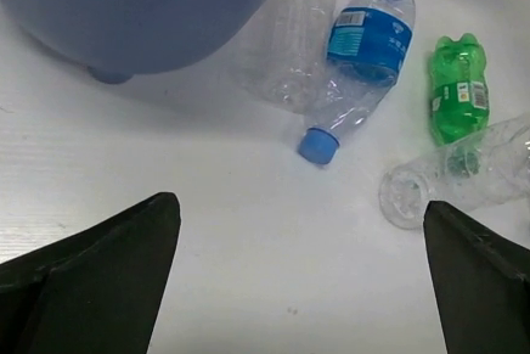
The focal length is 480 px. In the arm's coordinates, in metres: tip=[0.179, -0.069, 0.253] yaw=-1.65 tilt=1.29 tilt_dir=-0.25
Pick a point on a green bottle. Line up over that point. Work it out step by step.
Green bottle: at (457, 62)
Spot straight below the gripper: (142, 275)
Error right in the image ≈ 0.288 m
Error up in the image ≈ 0.240 m
Image right, in the arm's axes = (cos(yaw), sin(yaw)) = (cos(-1.65), sin(-1.65)) = (-0.079, -0.997)
Image up, in the arm's axes = (-sin(yaw), cos(yaw)) = (0.997, -0.079)
Move = error right × image right + error up × image up = 0.288 × (-0.079, -0.997) + 0.240 × (0.997, -0.079) = (0.217, -0.306) m
Goal = tip + move = (0.179, -0.069) + (0.217, -0.306) = (0.396, -0.375) m
Distance to move = √(0.217² + (-0.306)²) = 0.375 m
Lined up before the move (within 0.02 m)? 0.375 ≥ 0.02, so no
